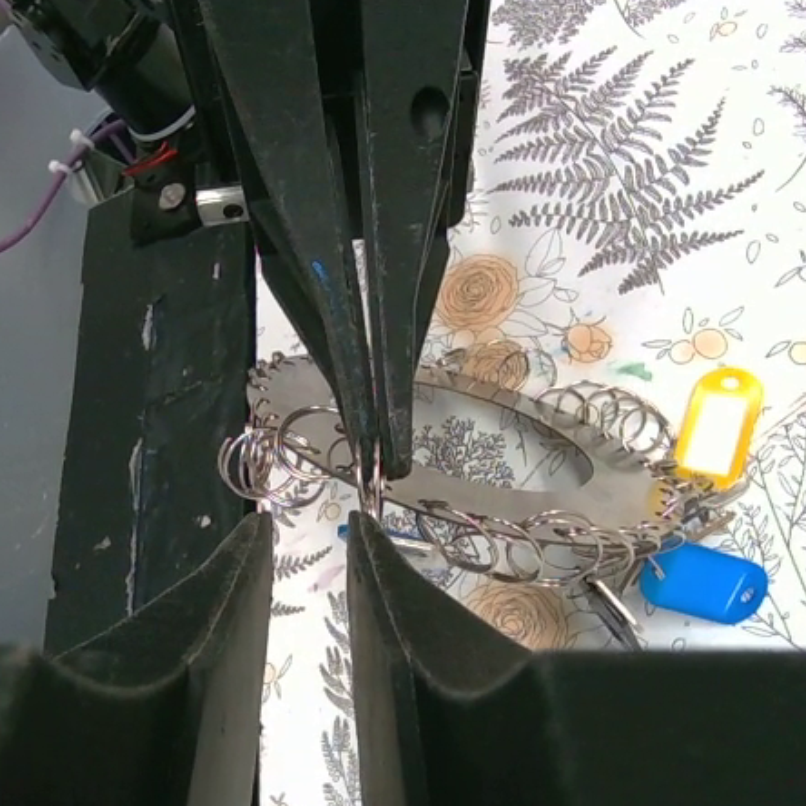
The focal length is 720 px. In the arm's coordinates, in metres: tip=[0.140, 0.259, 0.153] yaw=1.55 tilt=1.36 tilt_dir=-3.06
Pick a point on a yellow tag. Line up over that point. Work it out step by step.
Yellow tag: at (723, 411)
Going straight down, the gripper lands at: (480, 643)
Error right in the picture ≈ 0.097 m
Error up in the picture ≈ 0.071 m
Picture right, in the arm's axes = (cos(yaw), sin(yaw)) = (cos(1.55), sin(1.55)) = (0.021, 1.000)
Picture up, in the arm's axes = (-sin(yaw), cos(yaw)) = (-1.000, 0.021)
Move = error right · picture right + error up · picture up = 0.097 · (0.021, 1.000) + 0.071 · (-1.000, 0.021) = (-0.069, 0.098) m
Goal = tip + move = (0.140, 0.259) + (-0.069, 0.098) = (0.071, 0.357) m
Distance to move = √((-0.069)² + 0.098²) = 0.120 m
Lined up to begin with (within 0.02 m)? 0.120 ≥ 0.02, so no
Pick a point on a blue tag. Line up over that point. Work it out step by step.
Blue tag: at (703, 583)
Going straight down, the gripper lands at: (480, 643)
Error right in the picture ≈ 0.077 m
Error up in the picture ≈ 0.009 m
Picture right, in the arm's axes = (cos(yaw), sin(yaw)) = (cos(1.55), sin(1.55)) = (0.021, 1.000)
Picture up, in the arm's axes = (-sin(yaw), cos(yaw)) = (-1.000, 0.021)
Move = error right · picture right + error up · picture up = 0.077 · (0.021, 1.000) + 0.009 · (-1.000, 0.021) = (-0.007, 0.077) m
Goal = tip + move = (0.140, 0.259) + (-0.007, 0.077) = (0.133, 0.336) m
Distance to move = √((-0.007)² + 0.077²) = 0.077 m
Lined up to begin with (within 0.02 m)? 0.077 ≥ 0.02, so no
